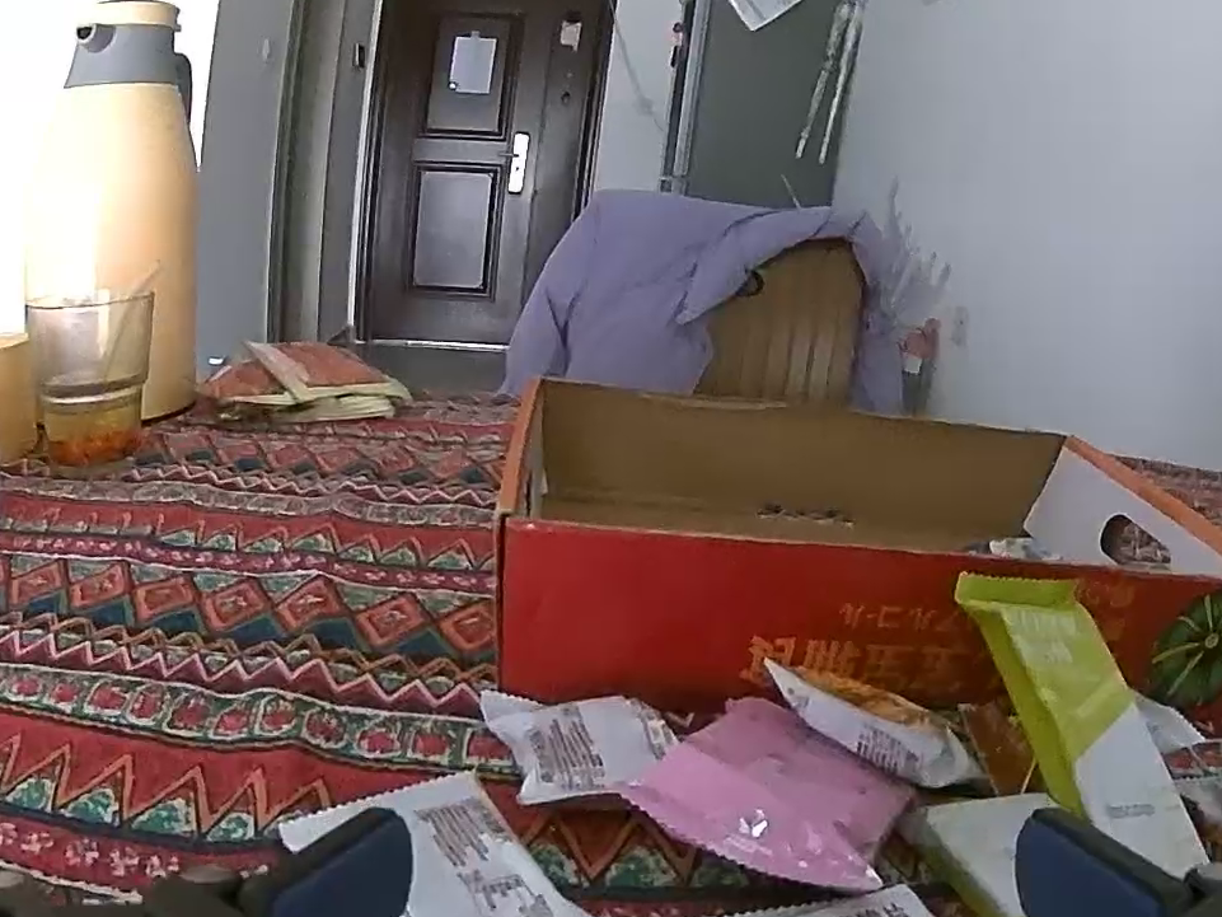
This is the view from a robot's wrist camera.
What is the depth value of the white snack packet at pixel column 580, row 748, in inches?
11 inches
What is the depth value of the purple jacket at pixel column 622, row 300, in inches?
50 inches
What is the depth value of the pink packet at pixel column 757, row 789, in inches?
10 inches
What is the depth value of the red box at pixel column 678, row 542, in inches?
12 inches
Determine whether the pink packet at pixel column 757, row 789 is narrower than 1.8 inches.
no
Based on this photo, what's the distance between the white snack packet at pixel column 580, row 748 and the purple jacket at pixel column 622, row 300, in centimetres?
109 centimetres
